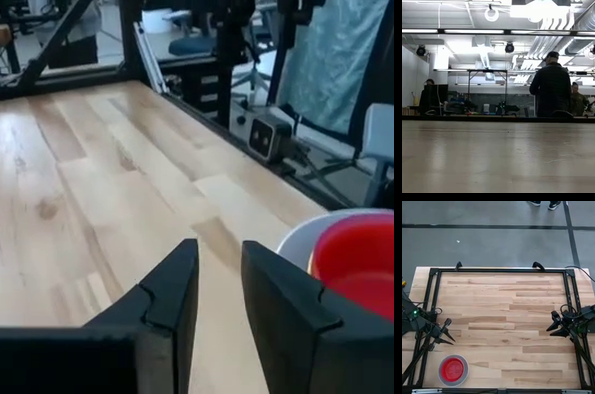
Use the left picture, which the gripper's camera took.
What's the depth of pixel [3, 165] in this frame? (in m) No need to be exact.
0.45 metres
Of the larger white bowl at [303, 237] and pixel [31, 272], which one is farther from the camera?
pixel [31, 272]
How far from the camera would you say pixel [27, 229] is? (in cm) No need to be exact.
34 centimetres
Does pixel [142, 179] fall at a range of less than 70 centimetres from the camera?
yes
